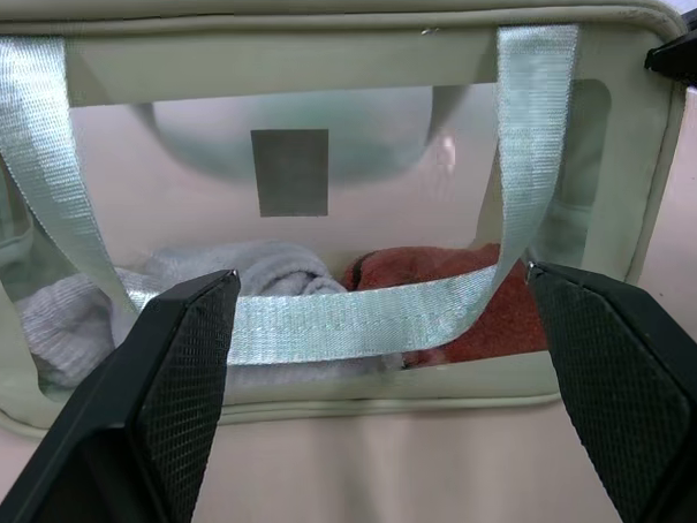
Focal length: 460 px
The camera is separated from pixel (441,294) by 0.189 m.
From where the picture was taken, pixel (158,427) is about 0.061 m away.
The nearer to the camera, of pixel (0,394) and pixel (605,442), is pixel (605,442).
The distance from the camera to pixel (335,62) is 0.139 m.
